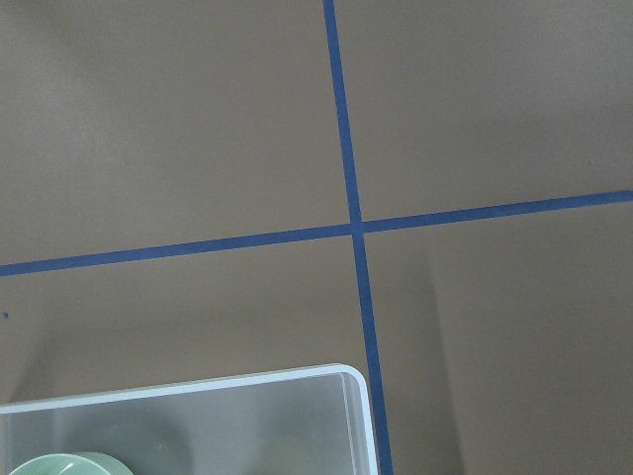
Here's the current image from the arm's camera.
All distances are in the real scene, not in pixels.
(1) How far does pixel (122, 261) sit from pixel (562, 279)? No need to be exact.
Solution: approximately 38 centimetres
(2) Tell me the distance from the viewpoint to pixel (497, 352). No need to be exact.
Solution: approximately 38 centimetres
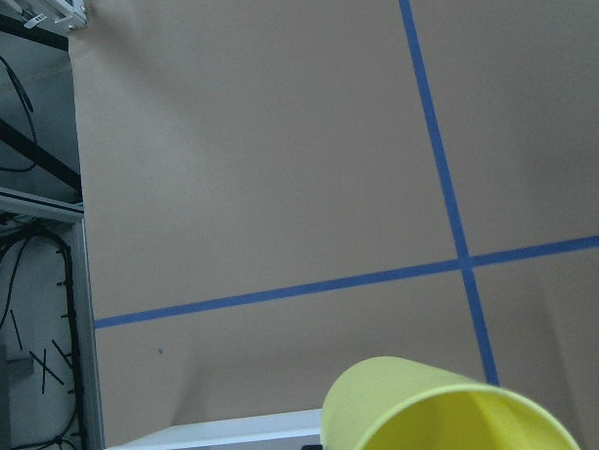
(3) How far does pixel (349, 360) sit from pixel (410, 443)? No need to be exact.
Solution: approximately 22 centimetres
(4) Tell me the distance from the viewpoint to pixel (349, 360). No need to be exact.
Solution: approximately 43 centimetres
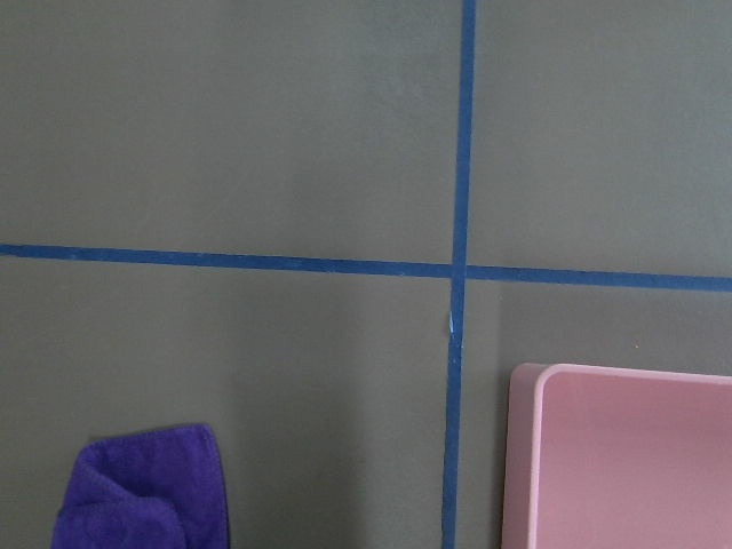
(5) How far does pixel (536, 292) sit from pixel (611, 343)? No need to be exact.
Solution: approximately 6 centimetres
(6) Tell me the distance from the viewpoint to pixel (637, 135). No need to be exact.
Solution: approximately 38 centimetres
